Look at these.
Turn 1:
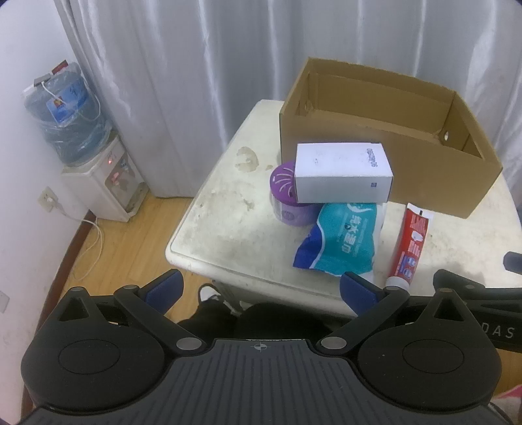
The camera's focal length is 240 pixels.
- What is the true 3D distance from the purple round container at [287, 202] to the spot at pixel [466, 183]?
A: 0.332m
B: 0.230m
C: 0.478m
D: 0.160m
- B
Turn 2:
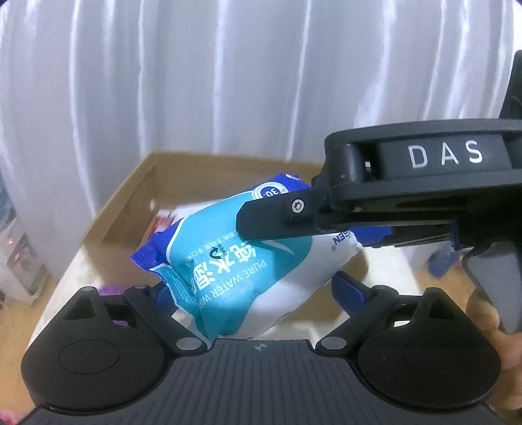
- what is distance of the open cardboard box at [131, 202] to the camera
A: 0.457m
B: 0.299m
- B
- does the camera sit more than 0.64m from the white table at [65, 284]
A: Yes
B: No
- B
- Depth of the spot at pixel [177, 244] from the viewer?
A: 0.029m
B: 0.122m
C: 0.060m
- B
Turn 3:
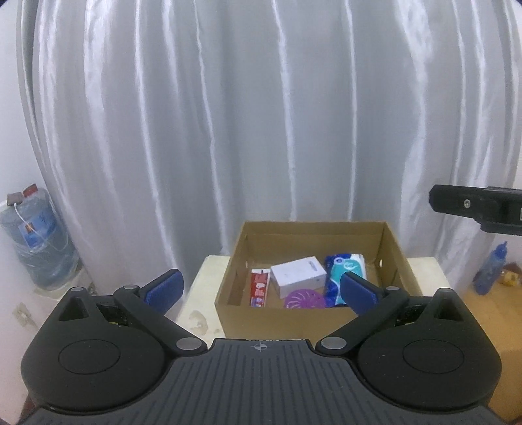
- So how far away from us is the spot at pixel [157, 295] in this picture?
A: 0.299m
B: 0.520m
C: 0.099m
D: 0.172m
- C
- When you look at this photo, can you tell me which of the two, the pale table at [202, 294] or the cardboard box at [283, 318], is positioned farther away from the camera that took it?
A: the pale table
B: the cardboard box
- A
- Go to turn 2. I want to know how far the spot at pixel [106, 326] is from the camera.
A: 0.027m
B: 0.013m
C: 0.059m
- C
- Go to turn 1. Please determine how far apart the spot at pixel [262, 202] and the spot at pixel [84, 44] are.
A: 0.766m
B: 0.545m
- A
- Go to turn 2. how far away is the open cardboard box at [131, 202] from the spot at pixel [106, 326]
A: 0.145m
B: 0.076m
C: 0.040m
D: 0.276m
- D
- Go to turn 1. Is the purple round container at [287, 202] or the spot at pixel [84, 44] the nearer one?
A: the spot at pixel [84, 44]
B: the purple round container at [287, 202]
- B
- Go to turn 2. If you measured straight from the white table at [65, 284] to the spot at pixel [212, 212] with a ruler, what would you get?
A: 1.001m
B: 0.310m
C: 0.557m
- B
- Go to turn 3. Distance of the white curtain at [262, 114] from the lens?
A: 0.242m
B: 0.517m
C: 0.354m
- B
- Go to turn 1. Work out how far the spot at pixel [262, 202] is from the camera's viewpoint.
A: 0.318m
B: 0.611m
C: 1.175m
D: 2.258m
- A
